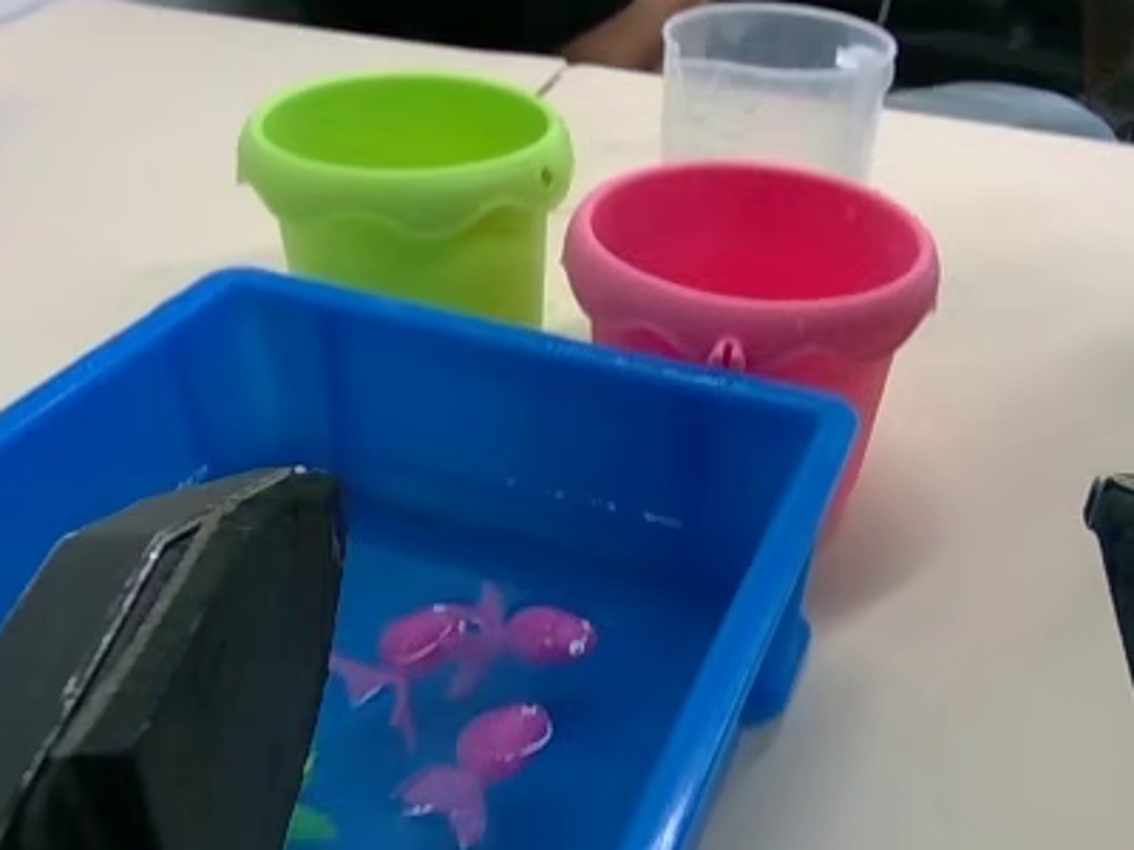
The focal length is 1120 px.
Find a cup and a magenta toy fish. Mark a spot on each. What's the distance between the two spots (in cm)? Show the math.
Cup: pixel (412, 185), depth: about 34.2 cm
Magenta toy fish: pixel (500, 738), depth: about 26.7 cm
Difference in the image plane: about 16.2 cm
Depth difference = 34.2 - 26.7 = 7.5 cm
Distance = sqrt(difference in the image plane^2 + depth difference^2) = sqrt(16.2^2 + 7.5^2) = 17.9 cm
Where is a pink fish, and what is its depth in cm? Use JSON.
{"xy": [423, 638], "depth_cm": 29.6}
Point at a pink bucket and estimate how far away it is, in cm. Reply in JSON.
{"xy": [778, 270], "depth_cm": 37.4}
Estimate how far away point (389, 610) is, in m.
0.31
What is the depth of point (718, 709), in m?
0.20
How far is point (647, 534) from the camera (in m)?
0.31
